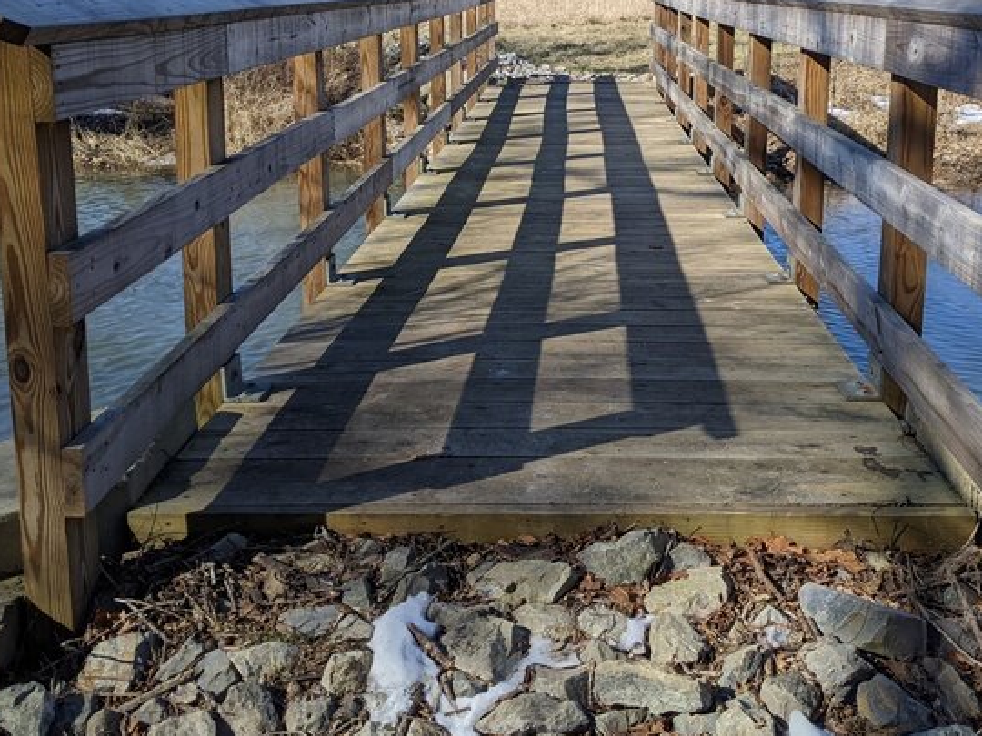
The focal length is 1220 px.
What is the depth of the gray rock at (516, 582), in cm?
271.1
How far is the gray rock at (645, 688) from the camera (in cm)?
235.5
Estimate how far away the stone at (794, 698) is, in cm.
233.8
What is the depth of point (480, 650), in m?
2.496
